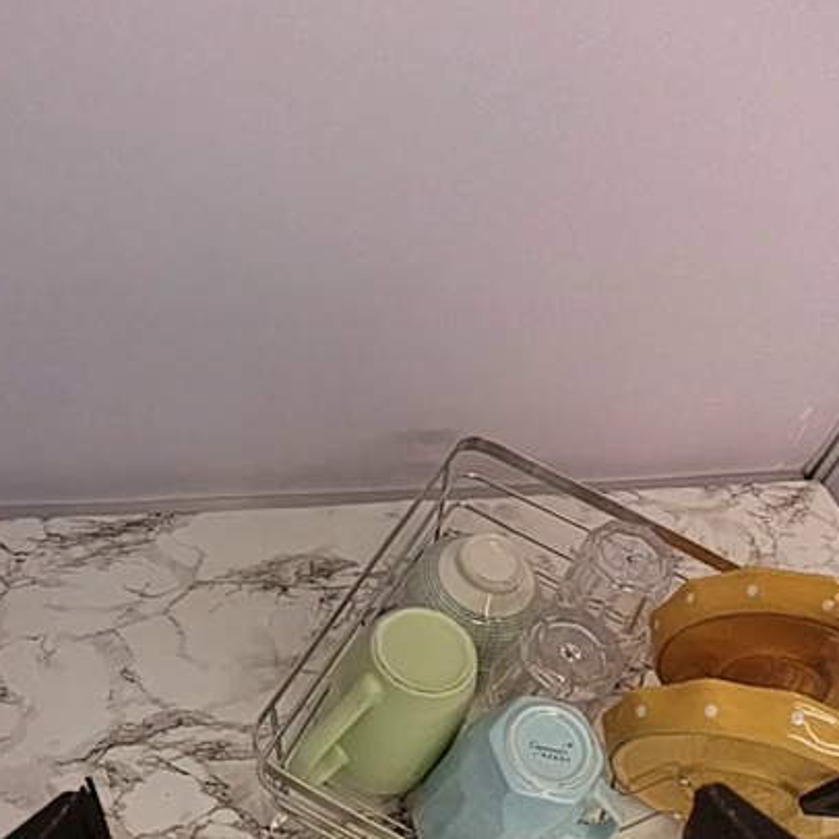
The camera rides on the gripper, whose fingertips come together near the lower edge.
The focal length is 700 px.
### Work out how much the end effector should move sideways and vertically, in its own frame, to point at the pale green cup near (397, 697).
0.2 inches to the right and 6.1 inches down.

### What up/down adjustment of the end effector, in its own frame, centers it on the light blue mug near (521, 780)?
6.7 inches down.

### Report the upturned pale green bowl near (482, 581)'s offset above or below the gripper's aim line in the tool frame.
6.8 inches down.

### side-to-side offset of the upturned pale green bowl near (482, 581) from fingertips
2.5 inches to the right.

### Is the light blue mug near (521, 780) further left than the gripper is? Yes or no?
No.

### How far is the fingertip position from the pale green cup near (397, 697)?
About 10.0 inches.

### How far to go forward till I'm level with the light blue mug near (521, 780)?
About 6.0 inches.

